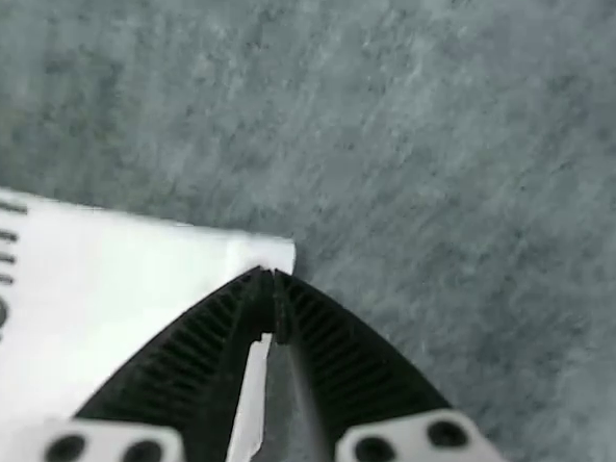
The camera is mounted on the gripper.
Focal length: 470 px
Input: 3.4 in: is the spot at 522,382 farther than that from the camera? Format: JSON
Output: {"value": true}
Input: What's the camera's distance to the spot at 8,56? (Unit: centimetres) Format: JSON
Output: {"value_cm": 11.1}
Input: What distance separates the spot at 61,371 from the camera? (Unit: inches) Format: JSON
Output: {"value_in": 5.3}
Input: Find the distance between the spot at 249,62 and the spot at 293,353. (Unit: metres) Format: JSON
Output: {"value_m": 0.070}
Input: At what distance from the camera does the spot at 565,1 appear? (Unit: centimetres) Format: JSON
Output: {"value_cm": 11.8}
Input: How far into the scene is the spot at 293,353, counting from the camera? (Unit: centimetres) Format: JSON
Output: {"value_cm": 10.5}
